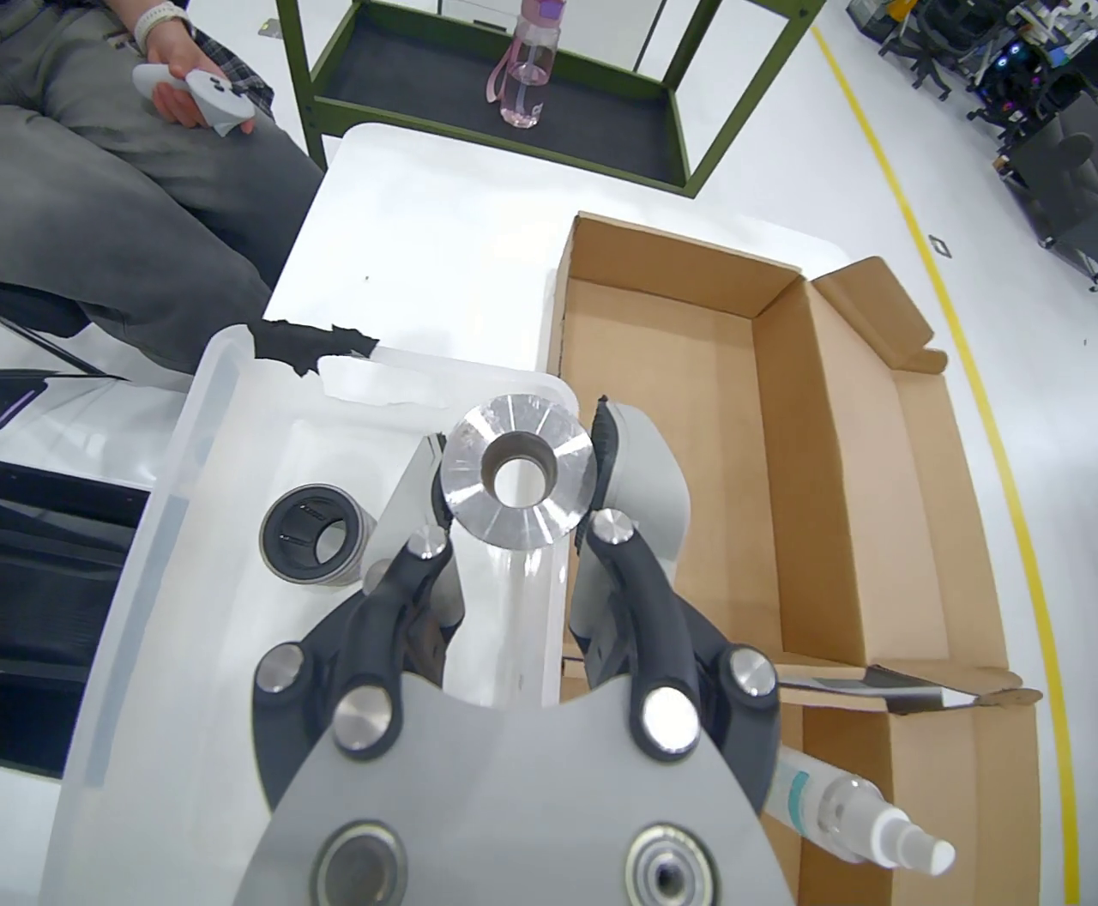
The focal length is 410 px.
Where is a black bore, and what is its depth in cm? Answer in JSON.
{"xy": [313, 534], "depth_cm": 23.6}
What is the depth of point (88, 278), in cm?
37.7
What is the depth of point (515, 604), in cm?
27.2
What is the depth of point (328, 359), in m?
0.225
